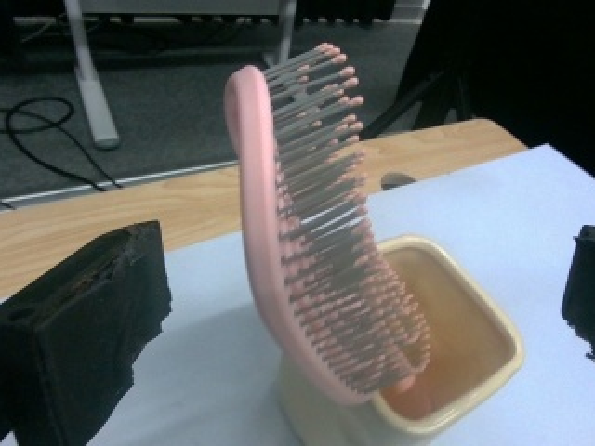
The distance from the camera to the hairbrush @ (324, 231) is 8.8 cm.
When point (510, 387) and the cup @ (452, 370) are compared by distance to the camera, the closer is the cup @ (452, 370).
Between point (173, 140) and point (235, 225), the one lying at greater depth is point (173, 140).
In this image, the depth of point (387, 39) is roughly 223.7 cm.
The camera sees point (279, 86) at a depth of 8.6 cm.
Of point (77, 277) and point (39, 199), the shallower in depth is point (77, 277).
